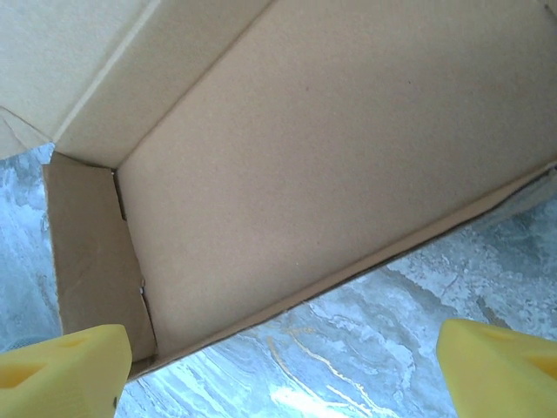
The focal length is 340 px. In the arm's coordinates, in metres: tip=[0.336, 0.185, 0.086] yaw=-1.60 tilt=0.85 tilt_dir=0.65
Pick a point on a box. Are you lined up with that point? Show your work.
Box: at (357, 128)
Spot straight below the gripper: (376, 311)
Gap right in the image ~ -0.002 m
Gap up in the image ~ 0.085 m
Image right, in the arm's axes = (cos(yaw), sin(yaw)) = (cos(-1.60), sin(-1.60)) = (-0.029, -1.000)
Image up, in the arm's axes = (-sin(yaw), cos(yaw)) = (1.000, -0.029)
Move = gap right * image right + gap up * image up = -0.002 * (-0.029, -1.000) + 0.085 * (1.000, -0.029) = (0.085, 0.000) m
Target = tip + move = (0.336, 0.185) + (0.085, 0.000) = (0.421, 0.185) m
Distance to move = sqrt(0.085**2 + 0.000**2) = 0.085 m
Lined up (within 0.02 m)? 0.085 >= 0.02, so no
